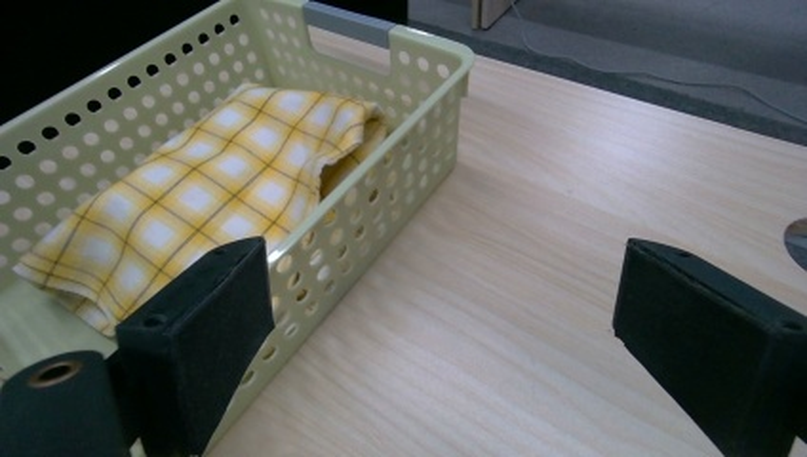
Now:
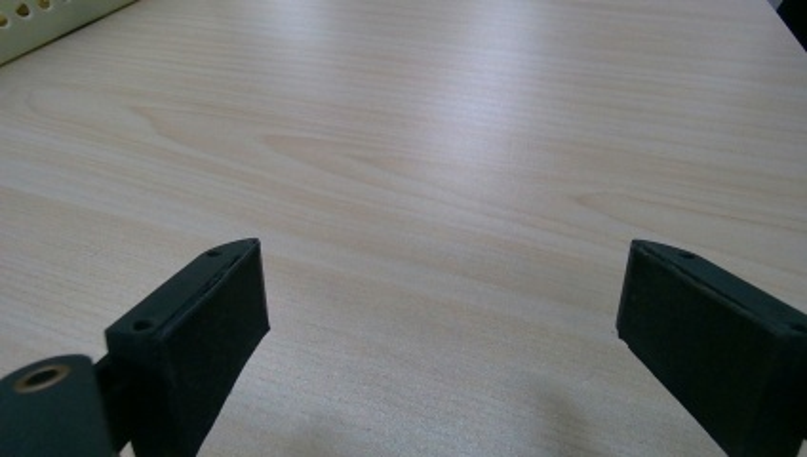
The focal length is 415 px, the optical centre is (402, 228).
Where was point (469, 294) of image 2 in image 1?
out of view
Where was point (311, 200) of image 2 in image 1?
out of view
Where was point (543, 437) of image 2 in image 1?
out of view
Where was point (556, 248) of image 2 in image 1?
out of view
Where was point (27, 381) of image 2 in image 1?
on the gripper
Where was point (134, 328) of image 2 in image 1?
on the gripper
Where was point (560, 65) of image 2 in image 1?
out of view
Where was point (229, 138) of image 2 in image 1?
out of view
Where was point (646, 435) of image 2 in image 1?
out of view
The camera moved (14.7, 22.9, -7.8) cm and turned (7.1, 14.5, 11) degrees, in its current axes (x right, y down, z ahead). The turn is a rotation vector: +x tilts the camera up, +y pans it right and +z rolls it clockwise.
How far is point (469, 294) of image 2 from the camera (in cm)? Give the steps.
Match in image 1: out of view, so can't triangulate
Estimated depth ≈ 14.0 cm
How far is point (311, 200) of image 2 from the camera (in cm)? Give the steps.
Match in image 1: out of view, so can't triangulate
Estimated depth ≈ 17.2 cm
